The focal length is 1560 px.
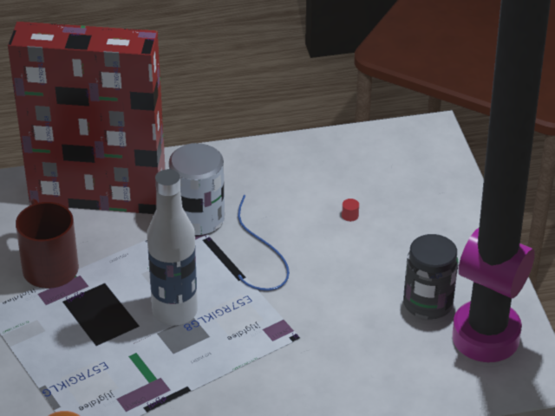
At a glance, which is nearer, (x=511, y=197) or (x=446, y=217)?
(x=511, y=197)

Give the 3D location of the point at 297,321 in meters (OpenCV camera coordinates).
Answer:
(0.025, 0.148, 2.034)

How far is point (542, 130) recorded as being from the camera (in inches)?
110.23

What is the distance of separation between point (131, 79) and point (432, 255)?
17.72 inches

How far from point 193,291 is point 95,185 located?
0.25 meters

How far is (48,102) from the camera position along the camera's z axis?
2062 mm

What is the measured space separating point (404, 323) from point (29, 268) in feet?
1.63

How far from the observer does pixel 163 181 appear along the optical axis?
188.4 centimetres

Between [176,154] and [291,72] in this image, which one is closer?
[176,154]

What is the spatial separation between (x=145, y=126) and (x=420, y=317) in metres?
0.44

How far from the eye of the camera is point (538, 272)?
3159mm

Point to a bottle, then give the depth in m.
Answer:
(172, 255), 1.938 m

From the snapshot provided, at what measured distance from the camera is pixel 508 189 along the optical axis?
1791 mm

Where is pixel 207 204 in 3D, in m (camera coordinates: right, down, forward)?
(-0.095, -0.004, 2.110)

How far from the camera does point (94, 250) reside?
2.13 metres

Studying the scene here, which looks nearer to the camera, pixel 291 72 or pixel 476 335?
pixel 476 335

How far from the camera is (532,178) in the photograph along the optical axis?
3369mm

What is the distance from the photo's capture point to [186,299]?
2.00 meters
